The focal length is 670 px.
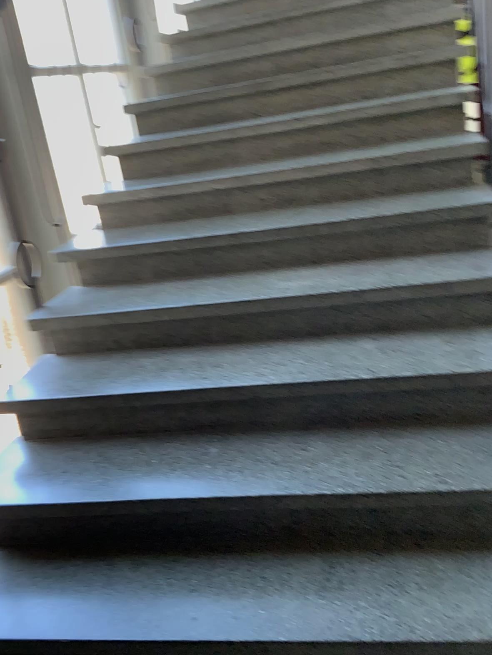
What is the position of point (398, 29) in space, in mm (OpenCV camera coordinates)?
(716, -1398, 3124)

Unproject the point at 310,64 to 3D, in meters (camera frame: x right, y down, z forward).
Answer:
(0.31, -1.24, 3.13)

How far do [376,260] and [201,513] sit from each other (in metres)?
1.04

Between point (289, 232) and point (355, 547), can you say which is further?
point (289, 232)

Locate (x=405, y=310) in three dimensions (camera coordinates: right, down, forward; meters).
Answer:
(0.49, -0.05, 2.08)

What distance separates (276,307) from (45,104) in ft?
4.51

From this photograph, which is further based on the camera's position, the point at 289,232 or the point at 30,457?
the point at 289,232

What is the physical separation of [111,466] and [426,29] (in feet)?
8.03

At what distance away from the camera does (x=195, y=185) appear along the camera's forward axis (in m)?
2.73

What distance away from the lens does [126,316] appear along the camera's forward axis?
2.25 metres

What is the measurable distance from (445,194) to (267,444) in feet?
3.86

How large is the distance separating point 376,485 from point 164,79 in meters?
2.65

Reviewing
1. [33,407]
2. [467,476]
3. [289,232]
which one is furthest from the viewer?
[289,232]

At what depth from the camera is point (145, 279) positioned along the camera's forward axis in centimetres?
252

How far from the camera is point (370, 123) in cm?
276

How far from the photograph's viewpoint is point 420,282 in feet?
6.69

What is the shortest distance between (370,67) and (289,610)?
2.34 m

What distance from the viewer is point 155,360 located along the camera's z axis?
2.18 meters

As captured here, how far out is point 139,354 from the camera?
88.6 inches

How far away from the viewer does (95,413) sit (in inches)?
79.9

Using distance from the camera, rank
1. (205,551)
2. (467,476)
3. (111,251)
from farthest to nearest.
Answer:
(111,251) > (205,551) > (467,476)

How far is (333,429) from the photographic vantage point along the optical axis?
1.91 meters

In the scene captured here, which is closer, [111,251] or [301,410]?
[301,410]
